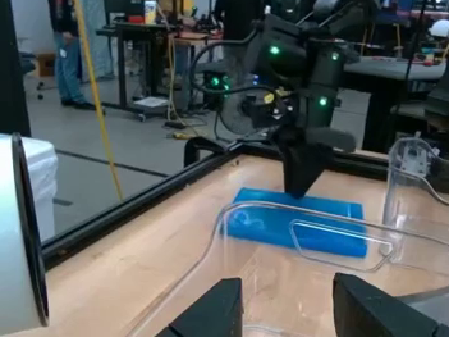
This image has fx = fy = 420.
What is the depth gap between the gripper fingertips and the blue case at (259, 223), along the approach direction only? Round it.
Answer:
0.37 meters
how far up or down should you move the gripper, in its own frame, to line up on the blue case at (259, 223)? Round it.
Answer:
down by 0.13 meters
